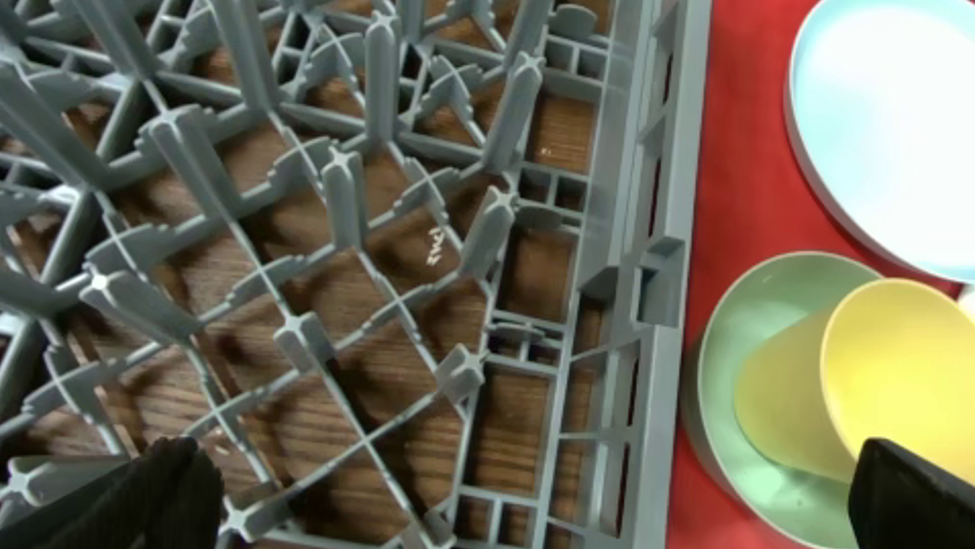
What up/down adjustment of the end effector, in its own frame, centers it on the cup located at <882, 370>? down by 10 cm
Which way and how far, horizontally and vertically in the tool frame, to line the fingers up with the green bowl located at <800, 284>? right by 12 cm; down by 8 cm
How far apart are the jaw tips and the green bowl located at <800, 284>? about 24 cm
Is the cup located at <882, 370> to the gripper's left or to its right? right
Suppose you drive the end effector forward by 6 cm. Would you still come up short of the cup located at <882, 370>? yep
